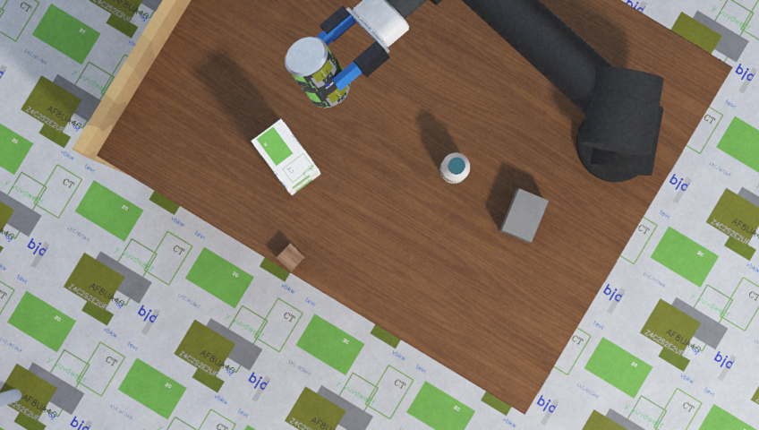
From the viewpoint of this photo, the cube near <290, 257> is 11.0 ft away.
The camera's distance to the block near <524, 216> comes out to 10.9 ft.
The bottle near <455, 167> lies at roughly 10.7 ft from the camera.
The depth of the box near <285, 157> is 10.6 ft.
In this image, the depth of pixel <29, 360> is roughly 13.6 ft.
Between pixel <169, 36> and pixel <659, 78>, the nearer to the camera turns out to be pixel <659, 78>.
